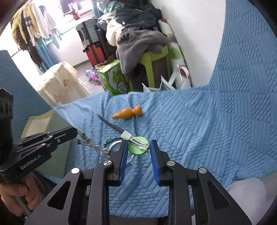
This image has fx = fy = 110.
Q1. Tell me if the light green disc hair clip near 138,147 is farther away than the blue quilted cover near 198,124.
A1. No.

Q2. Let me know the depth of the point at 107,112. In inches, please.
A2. 12.9 in.

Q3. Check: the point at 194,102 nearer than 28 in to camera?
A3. Yes.

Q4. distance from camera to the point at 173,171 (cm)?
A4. 6.5 cm.

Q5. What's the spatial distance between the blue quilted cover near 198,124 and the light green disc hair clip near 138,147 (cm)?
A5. 22.4 cm.

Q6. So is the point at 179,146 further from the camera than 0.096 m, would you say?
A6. Yes.

